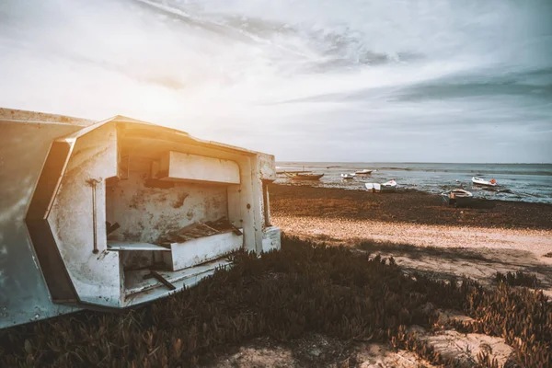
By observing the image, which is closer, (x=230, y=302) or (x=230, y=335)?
(x=230, y=335)

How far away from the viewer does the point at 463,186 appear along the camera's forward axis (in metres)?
37.5

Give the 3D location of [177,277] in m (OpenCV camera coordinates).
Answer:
(-1.46, 1.38, 4.18)

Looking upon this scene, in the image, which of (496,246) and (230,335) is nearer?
(230,335)

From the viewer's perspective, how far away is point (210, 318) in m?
3.49

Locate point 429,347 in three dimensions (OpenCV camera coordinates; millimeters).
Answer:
(1633, 1741, 3025)

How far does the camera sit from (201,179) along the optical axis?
5043mm

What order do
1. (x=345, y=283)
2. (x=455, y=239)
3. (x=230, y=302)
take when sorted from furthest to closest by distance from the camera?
(x=455, y=239), (x=345, y=283), (x=230, y=302)

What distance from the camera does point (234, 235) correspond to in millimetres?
5539

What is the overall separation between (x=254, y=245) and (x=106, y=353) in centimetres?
337

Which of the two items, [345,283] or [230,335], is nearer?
[230,335]

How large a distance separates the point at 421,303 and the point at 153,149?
4.79 meters

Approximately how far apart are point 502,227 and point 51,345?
17293 millimetres

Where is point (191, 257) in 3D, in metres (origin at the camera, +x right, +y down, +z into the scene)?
(-1.38, 1.20, 4.66)

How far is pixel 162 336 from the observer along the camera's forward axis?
2.95m

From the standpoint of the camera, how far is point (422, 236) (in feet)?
36.3

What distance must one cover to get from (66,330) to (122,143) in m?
2.46

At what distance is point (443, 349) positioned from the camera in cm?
314

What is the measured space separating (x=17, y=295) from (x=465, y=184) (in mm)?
48088

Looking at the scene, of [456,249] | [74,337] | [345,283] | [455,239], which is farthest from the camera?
[455,239]

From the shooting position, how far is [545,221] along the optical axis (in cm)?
1583

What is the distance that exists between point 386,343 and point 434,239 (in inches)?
338

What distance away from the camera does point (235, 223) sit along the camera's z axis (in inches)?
236
